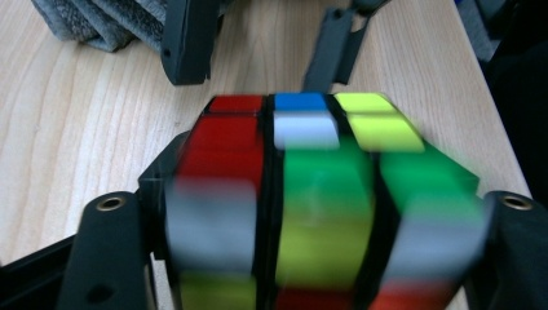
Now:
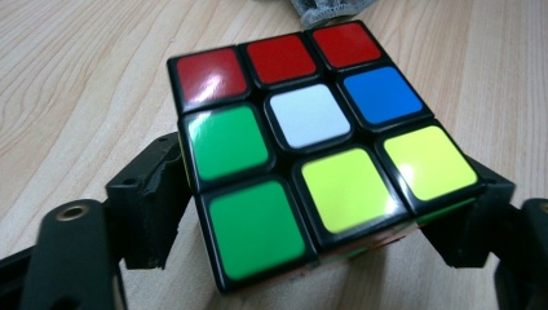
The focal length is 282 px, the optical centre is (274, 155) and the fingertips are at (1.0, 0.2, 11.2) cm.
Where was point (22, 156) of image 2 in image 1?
out of view
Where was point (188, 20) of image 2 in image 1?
[48, 99]
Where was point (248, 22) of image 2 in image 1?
[112, 80]
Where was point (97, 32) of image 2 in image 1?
out of view
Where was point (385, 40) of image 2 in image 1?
[250, 53]
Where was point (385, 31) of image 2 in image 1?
[248, 43]
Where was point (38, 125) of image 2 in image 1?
out of view
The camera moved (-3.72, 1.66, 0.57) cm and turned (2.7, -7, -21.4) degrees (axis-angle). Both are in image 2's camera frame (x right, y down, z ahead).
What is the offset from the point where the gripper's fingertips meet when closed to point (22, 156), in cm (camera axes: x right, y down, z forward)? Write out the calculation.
Same point in image 1: out of view, so can't triangulate
Depth by eye ≈ 12.0 cm
Right of the camera = (x - centre x) × depth / focal length = (22 - 274) × 12.0 / 282 = -10.7 cm
Down from the camera = (y - centre y) × depth / focal length = (156 - 155) × 12.0 / 282 = 0.0 cm
From the fingertips = (right, down, depth) - fingertips = (-10.7, 0.0, 12.0) - (1.0, 0.2, 11.2) = (-11.7, -0.2, 0.8) cm
Would the fingertips close on that exact spot? no
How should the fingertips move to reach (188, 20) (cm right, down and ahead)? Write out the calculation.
Same point in image 1: (48, 99)
Lens distortion: small
Corrected for the turn = (48, 99) rotated by (-2.7, 7, 21.4) degrees = (131, 51)
Disparity in x = 131 - 188 = -57 px
Pixels from centre = 131 - 274 = -143 px
Depth = (focal length × move right - pixels from centre × move ahead) / disparity = (282 × (-3.72) - (-143) × 0.57) / (-57) = (-1049.04 - (-81.51)) / (-57) = -967.53 / (-57) = 17.0 cm
Right of the camera = (x - centre x) × depth / focal length = (188 - 274) × 17.0 / 282 = -5.2 cm
Down from the camera = (y - centre y) × depth / focal length = (20 - 155) × 17.0 / 282 = -8.1 cm
From the fingertips = (right, down, depth) - fingertips = (-5.2, -8.1, 17.0) - (1.0, 0.2, 11.2) = (-6.2, -8.3, 5.8) cm
Would the fingertips close on that exact spot? no
